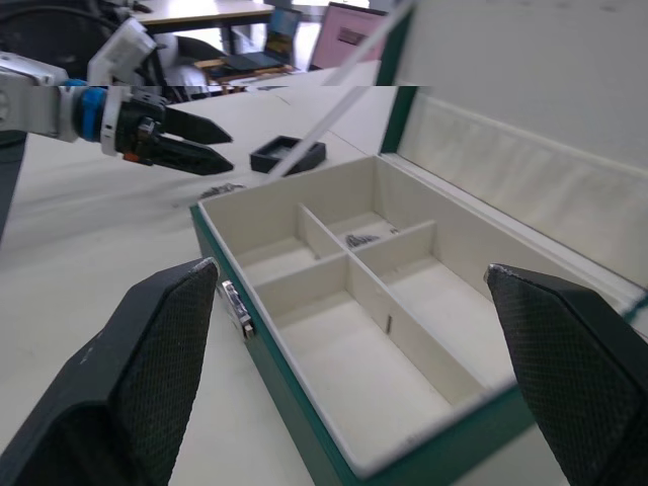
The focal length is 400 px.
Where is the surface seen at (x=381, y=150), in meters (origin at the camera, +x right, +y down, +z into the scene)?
(0.053, -0.083, 0.350)

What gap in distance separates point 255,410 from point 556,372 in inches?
7.22

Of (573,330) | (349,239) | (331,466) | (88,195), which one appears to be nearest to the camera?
(573,330)

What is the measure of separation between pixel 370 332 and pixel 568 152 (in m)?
0.171

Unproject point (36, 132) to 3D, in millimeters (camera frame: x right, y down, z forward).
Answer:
(-253, -100, 346)

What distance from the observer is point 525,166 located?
27.0 cm

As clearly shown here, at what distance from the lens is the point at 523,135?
26.8 cm

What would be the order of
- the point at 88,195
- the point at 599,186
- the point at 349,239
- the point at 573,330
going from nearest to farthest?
the point at 573,330 < the point at 599,186 < the point at 349,239 < the point at 88,195

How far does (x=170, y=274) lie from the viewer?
7.8 cm

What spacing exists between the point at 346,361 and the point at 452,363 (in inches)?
2.47

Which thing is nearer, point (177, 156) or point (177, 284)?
point (177, 284)

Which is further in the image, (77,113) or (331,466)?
(77,113)

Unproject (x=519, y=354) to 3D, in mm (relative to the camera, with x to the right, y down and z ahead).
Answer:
(45, 25, 89)

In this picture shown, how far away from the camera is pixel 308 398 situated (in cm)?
15.7

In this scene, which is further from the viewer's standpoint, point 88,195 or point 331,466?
point 88,195

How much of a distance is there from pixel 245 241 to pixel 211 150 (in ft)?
0.414

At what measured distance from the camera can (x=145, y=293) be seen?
7.1cm

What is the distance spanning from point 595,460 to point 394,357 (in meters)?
0.182

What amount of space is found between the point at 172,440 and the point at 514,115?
28.7 centimetres

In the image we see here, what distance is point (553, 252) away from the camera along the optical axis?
23.8cm

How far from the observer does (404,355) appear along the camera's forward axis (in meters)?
0.244

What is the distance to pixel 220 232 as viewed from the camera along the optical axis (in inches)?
11.76

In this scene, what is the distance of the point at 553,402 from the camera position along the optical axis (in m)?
0.075
